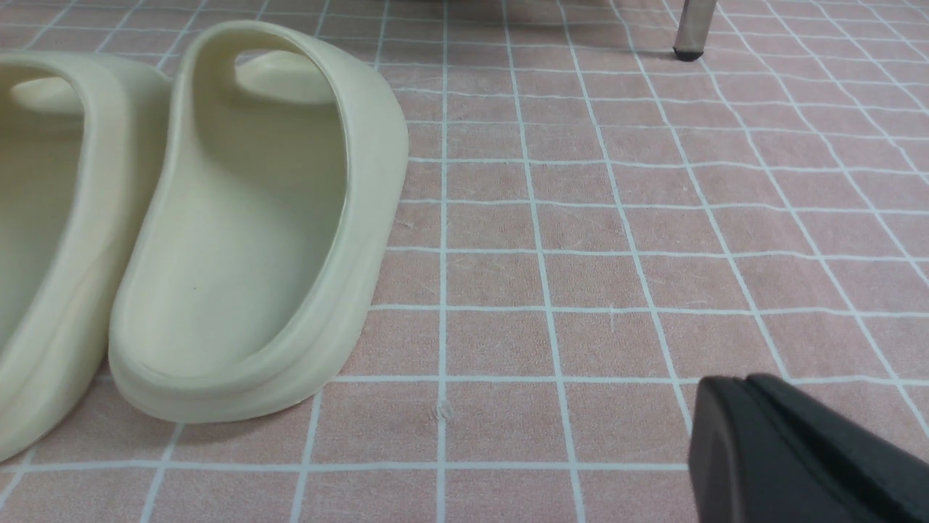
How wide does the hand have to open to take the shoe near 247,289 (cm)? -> 9.7
